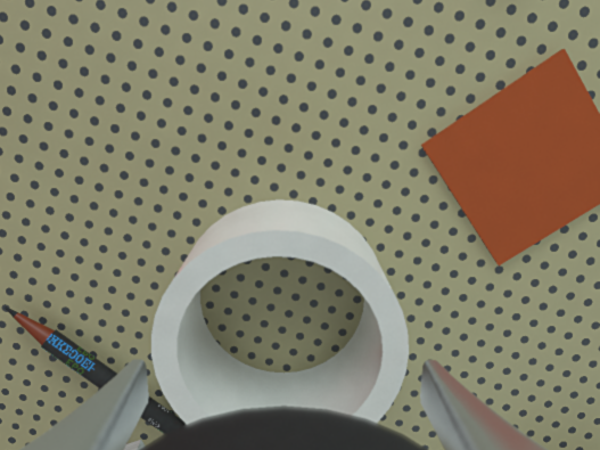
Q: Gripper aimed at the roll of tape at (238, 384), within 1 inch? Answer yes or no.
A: no
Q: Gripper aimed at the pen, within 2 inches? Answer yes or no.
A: no
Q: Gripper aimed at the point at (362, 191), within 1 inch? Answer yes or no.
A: no
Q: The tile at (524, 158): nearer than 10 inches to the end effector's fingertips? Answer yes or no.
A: yes
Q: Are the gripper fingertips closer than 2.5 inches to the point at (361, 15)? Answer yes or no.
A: no
